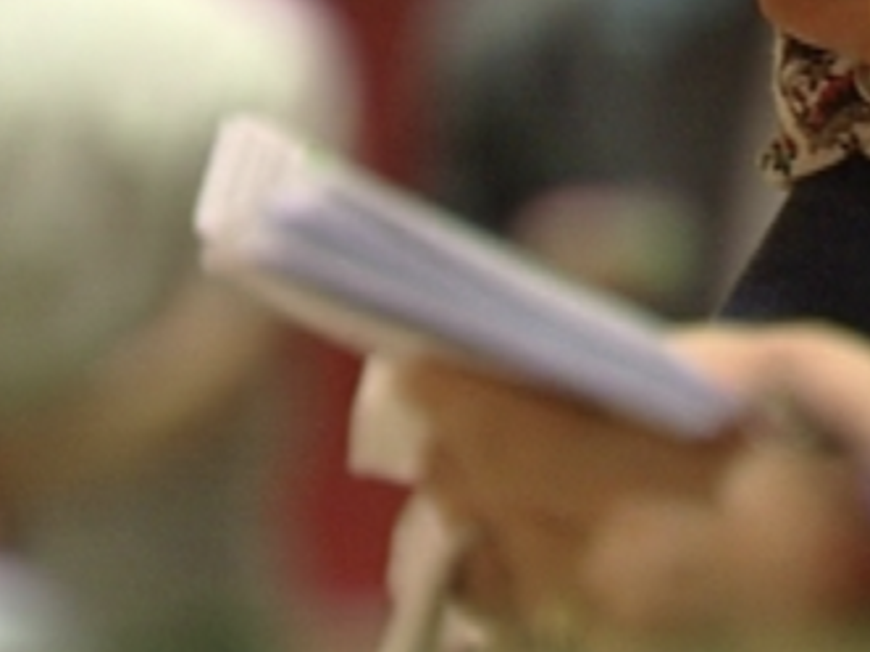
[request] In this picture, how far from the camera is the white paper stack at [432, 285]? Use a full sentence.
[reply] From the viewpoint of this photo, the white paper stack at [432, 285] is 115.4 cm away.
